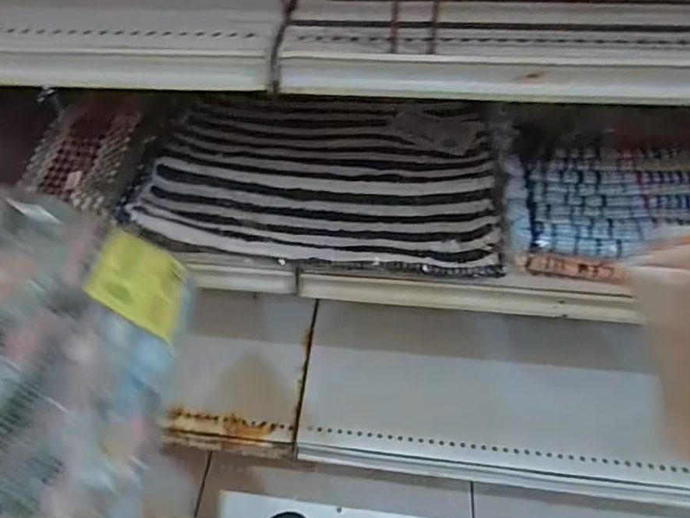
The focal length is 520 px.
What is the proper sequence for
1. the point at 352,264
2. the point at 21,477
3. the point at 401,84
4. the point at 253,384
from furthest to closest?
the point at 253,384
the point at 352,264
the point at 401,84
the point at 21,477

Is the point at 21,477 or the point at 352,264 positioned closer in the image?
the point at 21,477

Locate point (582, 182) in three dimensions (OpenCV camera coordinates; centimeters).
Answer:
(24.1, -7.8, 54.7)

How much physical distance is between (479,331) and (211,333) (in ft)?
1.236

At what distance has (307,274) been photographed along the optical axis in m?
0.554

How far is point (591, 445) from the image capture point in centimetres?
63.7

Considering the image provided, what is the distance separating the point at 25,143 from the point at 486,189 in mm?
527

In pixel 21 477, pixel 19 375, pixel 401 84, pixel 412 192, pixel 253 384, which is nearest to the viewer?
pixel 21 477

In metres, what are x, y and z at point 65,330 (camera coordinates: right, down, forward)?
(-0.143, 0.036, 0.256)

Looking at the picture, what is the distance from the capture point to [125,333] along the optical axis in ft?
0.995

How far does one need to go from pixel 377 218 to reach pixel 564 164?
200 millimetres

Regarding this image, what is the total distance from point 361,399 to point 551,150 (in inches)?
14.47

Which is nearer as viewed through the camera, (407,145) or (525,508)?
(407,145)

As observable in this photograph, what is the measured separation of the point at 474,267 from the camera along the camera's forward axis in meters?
0.518

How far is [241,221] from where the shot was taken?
550 millimetres

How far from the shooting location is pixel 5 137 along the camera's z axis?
0.588 metres

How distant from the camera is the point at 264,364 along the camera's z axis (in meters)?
0.754

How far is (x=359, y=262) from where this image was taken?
20.83 inches

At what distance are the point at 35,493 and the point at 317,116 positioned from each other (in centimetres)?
57.7

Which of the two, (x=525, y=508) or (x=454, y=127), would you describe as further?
(x=525, y=508)

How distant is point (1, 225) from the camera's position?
0.949 ft

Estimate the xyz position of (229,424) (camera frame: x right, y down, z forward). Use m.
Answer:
(-0.151, 0.216, 0.664)

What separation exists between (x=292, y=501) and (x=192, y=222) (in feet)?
1.471
